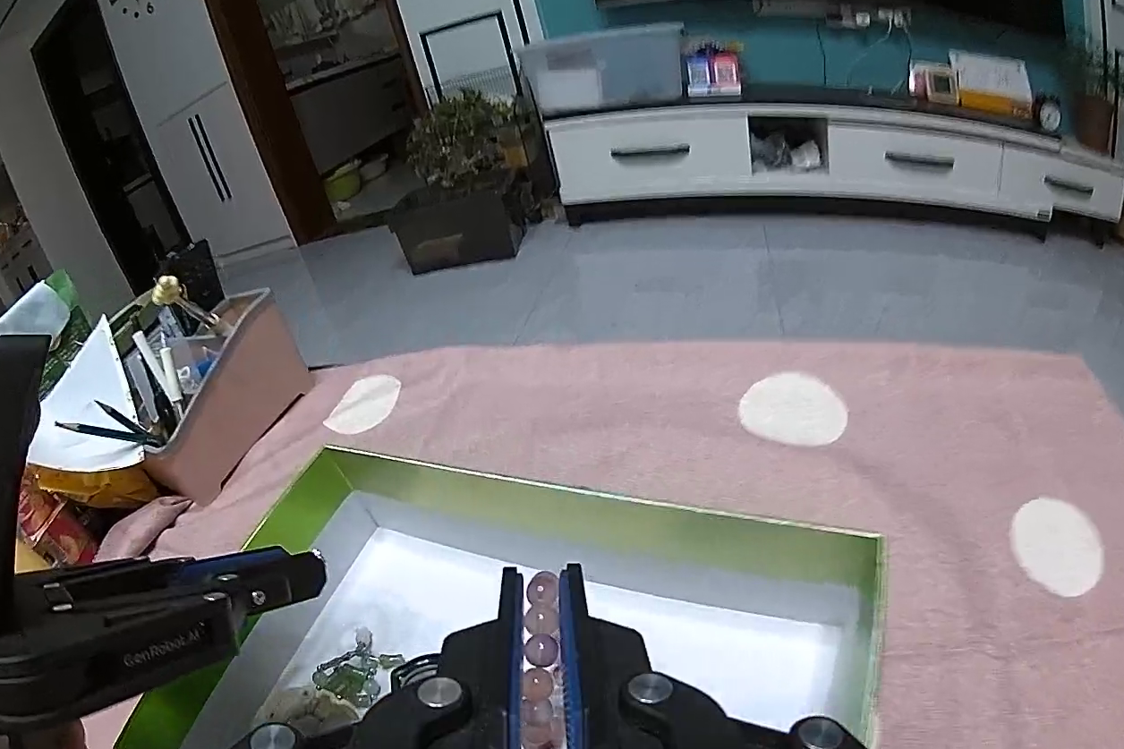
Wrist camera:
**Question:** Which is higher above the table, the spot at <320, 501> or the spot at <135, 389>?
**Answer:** spot at <135, 389>

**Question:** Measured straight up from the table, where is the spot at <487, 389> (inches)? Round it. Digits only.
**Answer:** 0

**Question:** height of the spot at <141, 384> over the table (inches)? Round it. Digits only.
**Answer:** 4

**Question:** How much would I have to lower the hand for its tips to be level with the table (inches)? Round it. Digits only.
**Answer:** 5

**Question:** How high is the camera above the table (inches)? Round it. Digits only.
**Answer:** 9

